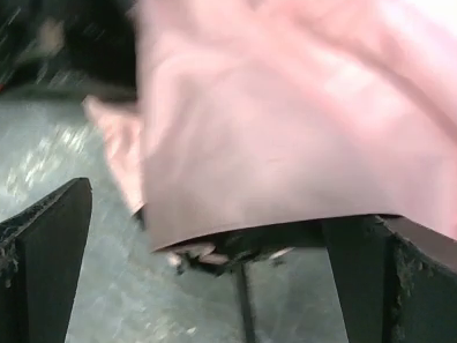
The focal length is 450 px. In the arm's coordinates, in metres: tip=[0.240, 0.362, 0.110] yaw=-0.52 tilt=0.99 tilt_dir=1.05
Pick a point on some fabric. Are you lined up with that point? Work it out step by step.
Fabric: at (337, 76)
Spot straight below the gripper: (205, 187)
Gap right in the image ≈ 0.057 m
Gap up in the image ≈ 0.048 m
Image right, in the arm's axes = (cos(yaw), sin(yaw)) = (cos(-0.52), sin(-0.52)) = (0.868, -0.497)
Image up, in the arm's axes = (-sin(yaw), cos(yaw)) = (0.497, 0.868)
Move = gap right × image right + gap up × image up = 0.057 × (0.868, -0.497) + 0.048 × (0.497, 0.868) = (0.073, 0.013) m
Target = tip + move = (0.240, 0.362) + (0.073, 0.013) = (0.313, 0.375) m
Distance to move = √(0.073² + 0.013²) = 0.074 m
Lined up (within 0.02 m)? 0.074 ≥ 0.02, so no
